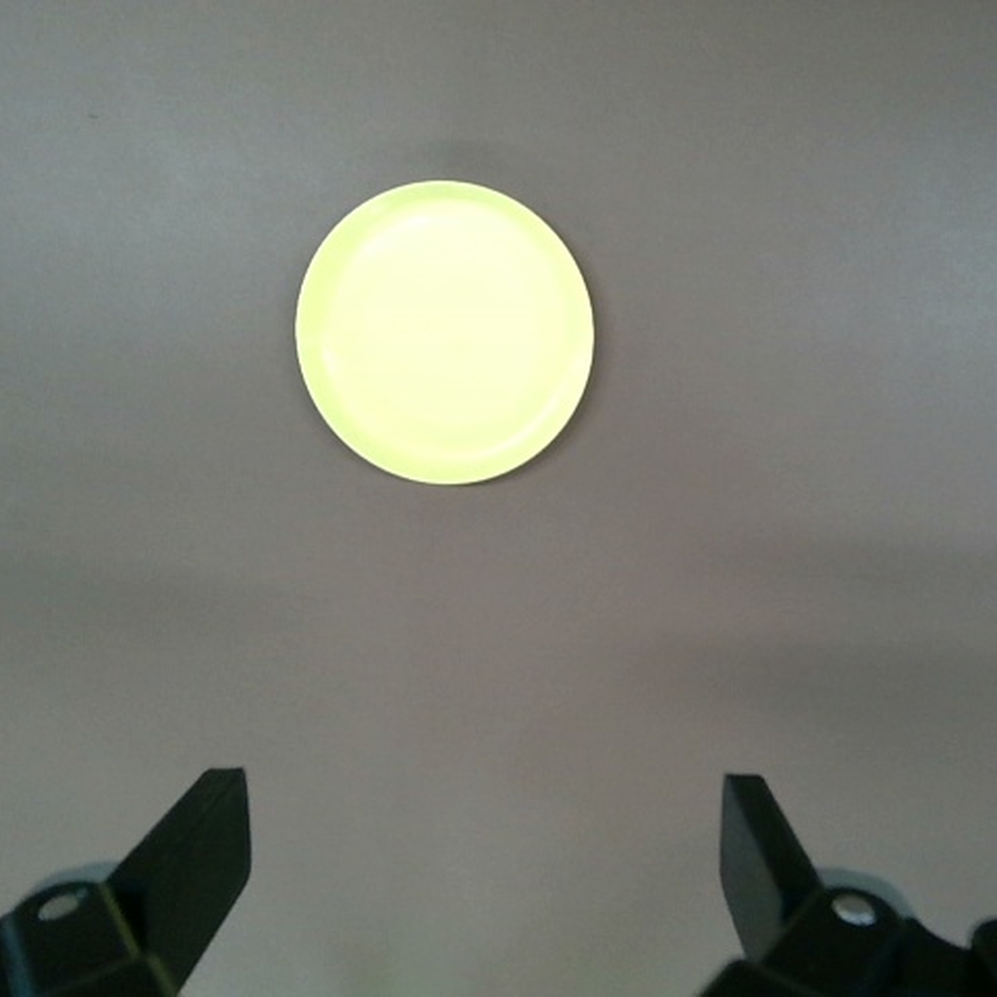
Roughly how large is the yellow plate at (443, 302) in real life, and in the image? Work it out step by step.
Physical size ≈ 18.5 cm
Edges: (445, 181), (445, 482)
Size in the image = 482 - 181 = 301 px
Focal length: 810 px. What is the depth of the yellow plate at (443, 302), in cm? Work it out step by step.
Distance = focal length * physical size / size in the image = 810 * 18.5 / 301 = 49.8 cm
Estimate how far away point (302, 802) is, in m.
0.58
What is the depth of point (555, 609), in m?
0.55
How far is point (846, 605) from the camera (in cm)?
54.4
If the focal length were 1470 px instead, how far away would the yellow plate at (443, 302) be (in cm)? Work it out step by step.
Distance = focal length * physical size / size in the image = 1470 * 18.5 / 301 = 90.3 cm
